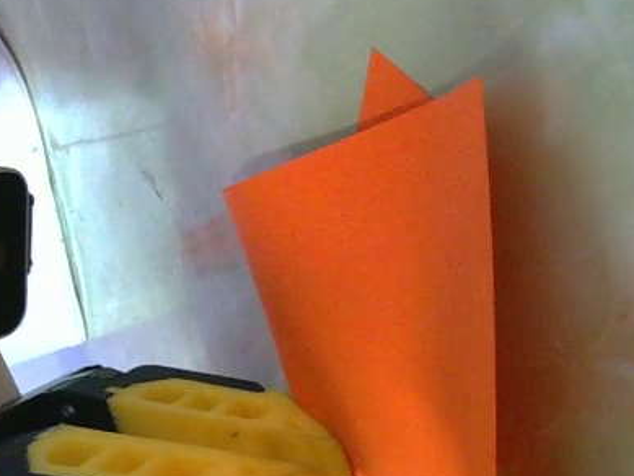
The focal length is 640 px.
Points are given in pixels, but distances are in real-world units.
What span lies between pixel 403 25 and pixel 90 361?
1.825ft

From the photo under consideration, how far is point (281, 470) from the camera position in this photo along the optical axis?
12.5 centimetres

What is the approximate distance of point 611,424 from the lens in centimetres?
7.3

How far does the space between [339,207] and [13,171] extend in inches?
3.90

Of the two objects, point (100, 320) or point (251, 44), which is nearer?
point (251, 44)

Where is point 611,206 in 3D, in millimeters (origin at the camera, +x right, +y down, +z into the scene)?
(32, -3, 66)

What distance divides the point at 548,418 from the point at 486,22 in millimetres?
52

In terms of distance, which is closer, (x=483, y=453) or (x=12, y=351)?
(x=483, y=453)

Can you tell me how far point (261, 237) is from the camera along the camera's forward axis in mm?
139

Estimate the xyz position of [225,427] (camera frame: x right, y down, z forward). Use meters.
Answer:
(-0.021, 0.045, 0.149)

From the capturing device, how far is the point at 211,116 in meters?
0.162

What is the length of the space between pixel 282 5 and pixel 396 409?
0.074 m

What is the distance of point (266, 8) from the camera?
12.2 centimetres

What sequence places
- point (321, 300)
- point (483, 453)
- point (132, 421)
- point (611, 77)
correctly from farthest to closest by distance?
point (132, 421) → point (321, 300) → point (483, 453) → point (611, 77)

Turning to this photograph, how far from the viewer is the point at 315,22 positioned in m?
0.108

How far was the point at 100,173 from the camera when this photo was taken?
0.305 meters

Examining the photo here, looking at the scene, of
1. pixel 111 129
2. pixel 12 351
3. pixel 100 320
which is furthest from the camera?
pixel 12 351

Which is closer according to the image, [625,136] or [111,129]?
[625,136]

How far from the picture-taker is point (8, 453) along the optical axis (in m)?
0.135

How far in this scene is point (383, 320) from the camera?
10.2cm

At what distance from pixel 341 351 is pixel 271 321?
0.117 feet

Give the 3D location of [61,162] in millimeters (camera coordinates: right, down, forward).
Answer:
(-155, -46, 402)
